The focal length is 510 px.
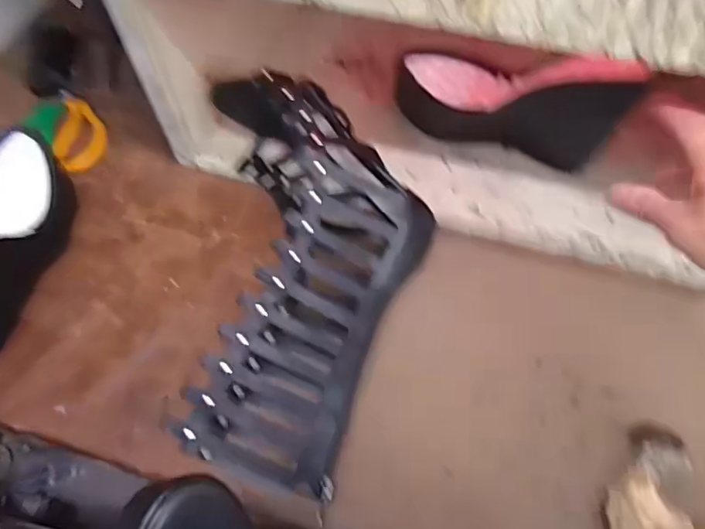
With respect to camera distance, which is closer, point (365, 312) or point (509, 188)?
point (365, 312)

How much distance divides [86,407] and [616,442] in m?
0.433

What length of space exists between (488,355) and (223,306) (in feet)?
0.804

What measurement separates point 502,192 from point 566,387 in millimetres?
202

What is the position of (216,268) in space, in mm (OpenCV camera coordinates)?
(-133, 4, 501)

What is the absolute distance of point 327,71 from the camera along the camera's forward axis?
24.71 inches

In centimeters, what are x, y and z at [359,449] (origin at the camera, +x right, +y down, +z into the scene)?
(0.5, 14.6, 40.4)

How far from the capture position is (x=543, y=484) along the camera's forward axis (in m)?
0.397

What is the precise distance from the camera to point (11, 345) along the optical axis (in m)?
0.462

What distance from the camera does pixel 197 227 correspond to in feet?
1.698

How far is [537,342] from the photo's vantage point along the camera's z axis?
0.454 metres

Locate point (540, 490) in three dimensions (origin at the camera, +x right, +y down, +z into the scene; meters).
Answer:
(0.145, 0.174, 0.396)

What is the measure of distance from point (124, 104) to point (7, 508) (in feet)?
2.584

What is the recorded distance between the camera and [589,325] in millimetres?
463

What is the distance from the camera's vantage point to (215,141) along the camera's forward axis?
1.773 feet

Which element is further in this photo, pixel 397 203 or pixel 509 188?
pixel 509 188

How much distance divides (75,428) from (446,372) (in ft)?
1.018

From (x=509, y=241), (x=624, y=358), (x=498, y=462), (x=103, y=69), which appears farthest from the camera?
(x=103, y=69)

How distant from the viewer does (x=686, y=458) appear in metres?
0.386

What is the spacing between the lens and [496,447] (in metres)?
0.413

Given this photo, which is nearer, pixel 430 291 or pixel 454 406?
pixel 454 406

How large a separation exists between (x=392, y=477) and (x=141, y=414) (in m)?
0.214

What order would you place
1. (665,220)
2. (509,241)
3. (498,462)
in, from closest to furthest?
(665,220) < (498,462) < (509,241)
